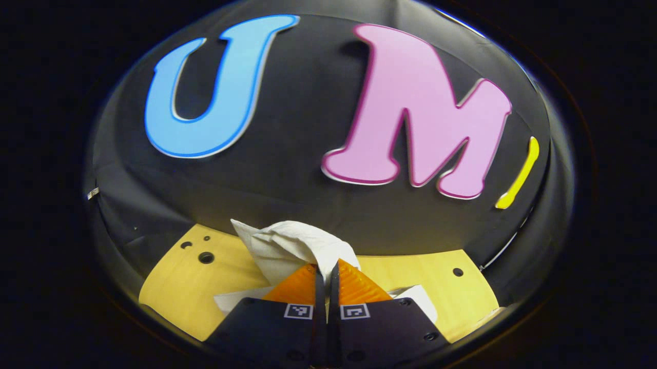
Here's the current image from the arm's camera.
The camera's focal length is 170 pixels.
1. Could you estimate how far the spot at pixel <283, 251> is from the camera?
14.7 centimeters
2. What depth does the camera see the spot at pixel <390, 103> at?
17.4 centimeters
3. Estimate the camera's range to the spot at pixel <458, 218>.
31.1 centimeters
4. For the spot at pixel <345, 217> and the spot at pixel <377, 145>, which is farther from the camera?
the spot at pixel <345, 217>
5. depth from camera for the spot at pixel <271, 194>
27.5 centimeters
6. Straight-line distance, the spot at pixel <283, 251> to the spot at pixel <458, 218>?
40.4 centimeters
